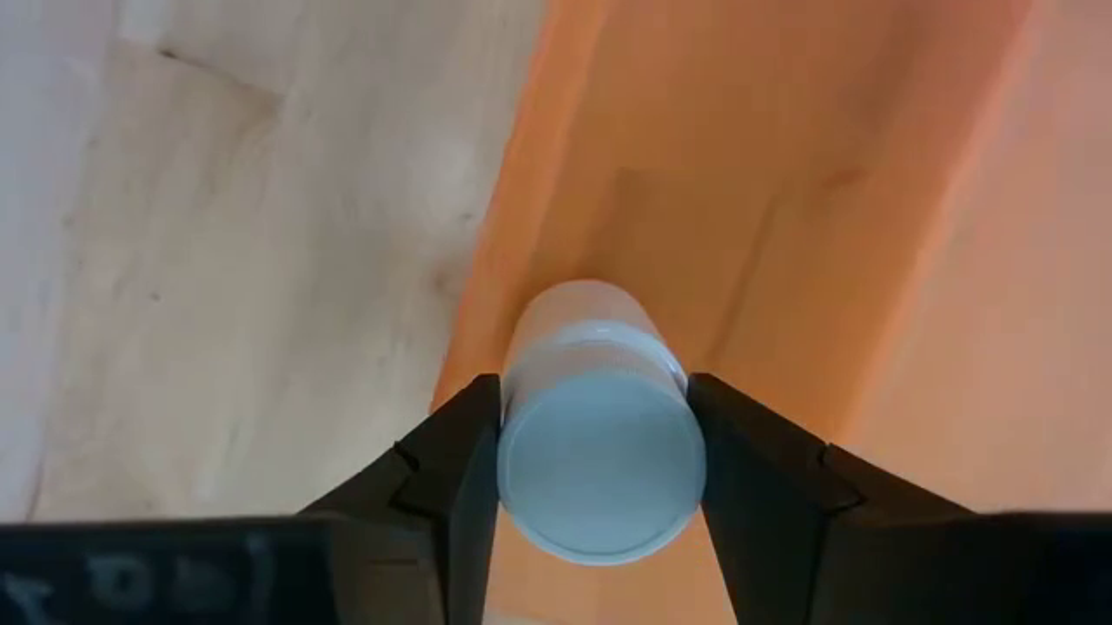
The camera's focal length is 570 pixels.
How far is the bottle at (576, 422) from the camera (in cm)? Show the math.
True size: about 2.9 cm
Opposite edges: (501, 422), (695, 422)
Apparent size = 695 - 501 = 194 px
Distance = focal length * true size / apparent size = 570 * 2.9 / 194 = 8.5 cm
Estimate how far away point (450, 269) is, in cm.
15.5
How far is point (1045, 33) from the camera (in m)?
0.14
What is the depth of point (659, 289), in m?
0.16
